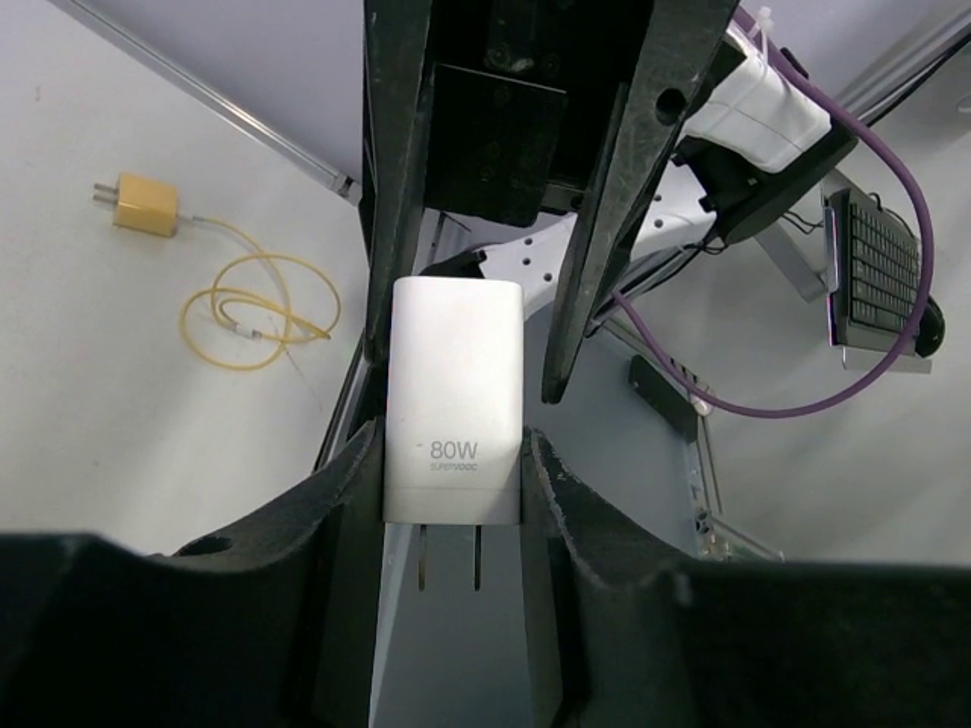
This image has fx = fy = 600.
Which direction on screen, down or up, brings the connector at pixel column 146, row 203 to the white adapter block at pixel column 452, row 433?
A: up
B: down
B

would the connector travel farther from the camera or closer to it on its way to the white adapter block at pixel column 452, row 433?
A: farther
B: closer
B

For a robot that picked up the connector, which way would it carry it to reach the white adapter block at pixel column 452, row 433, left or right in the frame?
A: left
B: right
B

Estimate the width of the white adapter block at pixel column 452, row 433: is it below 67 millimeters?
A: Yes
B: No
A

